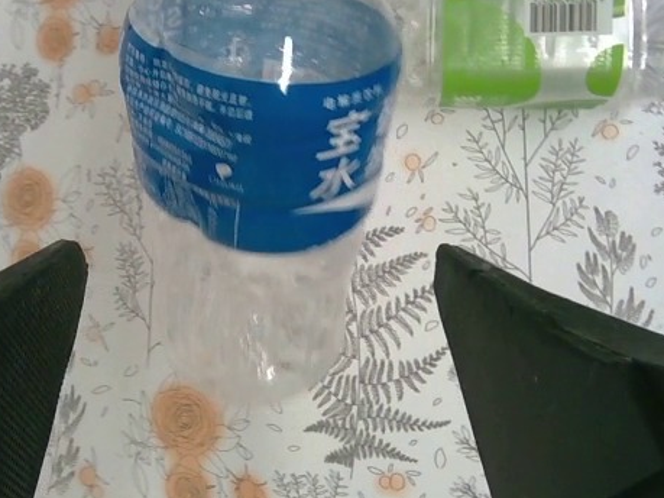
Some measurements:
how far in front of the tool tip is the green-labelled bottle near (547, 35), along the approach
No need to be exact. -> 12cm
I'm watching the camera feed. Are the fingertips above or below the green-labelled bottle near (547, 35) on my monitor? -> below
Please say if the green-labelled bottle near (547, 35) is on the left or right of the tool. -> right
